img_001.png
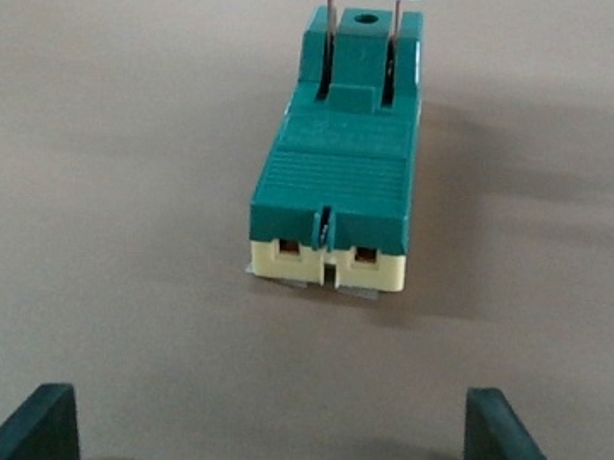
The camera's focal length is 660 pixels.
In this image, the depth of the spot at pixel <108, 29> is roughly 35.0 centimetres.
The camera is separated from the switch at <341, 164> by 19.5 centimetres.
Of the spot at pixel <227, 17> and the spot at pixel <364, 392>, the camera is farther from the spot at pixel <227, 17>.
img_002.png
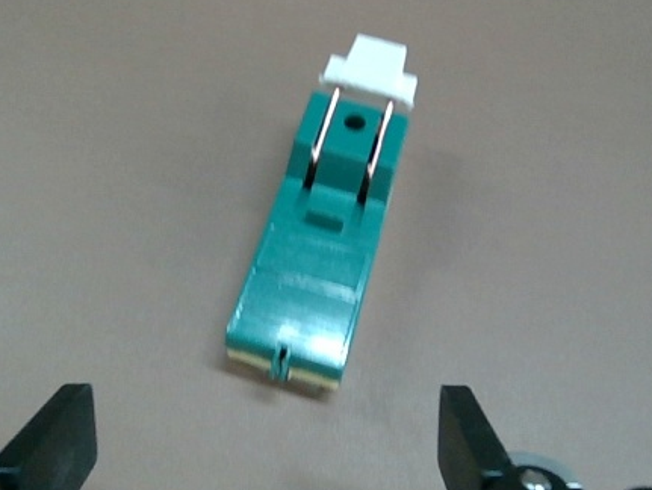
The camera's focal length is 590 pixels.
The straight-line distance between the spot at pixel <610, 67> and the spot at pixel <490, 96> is 7.6 centimetres.
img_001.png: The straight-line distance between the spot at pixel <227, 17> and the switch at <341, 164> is 20.1 centimetres.
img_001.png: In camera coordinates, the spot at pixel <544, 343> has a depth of 17.5 centimetres.
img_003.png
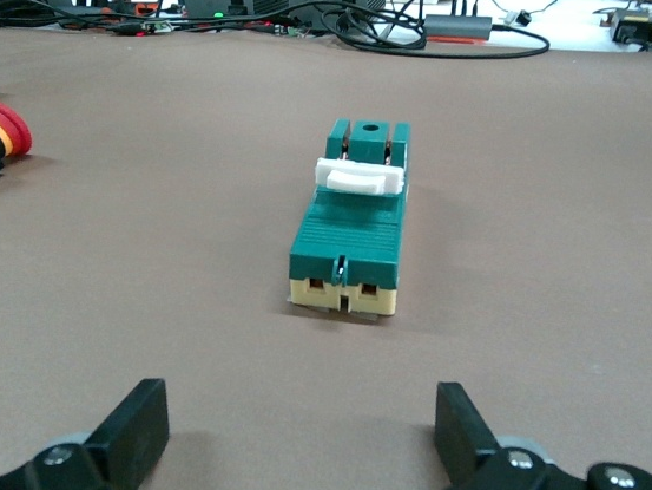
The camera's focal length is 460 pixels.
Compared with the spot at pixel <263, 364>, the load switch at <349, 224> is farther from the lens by 2.6 centimetres.
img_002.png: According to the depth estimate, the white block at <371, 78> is 23.4 centimetres from the camera.
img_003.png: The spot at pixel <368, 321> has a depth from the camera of 18.8 centimetres.
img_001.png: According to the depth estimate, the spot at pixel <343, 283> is 19.0 centimetres from the camera.
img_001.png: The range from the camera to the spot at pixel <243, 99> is 28.4 centimetres.
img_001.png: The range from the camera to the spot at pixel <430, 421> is 15.8 centimetres.
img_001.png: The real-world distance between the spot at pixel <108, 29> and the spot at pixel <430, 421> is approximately 28.0 centimetres.
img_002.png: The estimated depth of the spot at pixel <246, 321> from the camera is 20.7 centimetres.
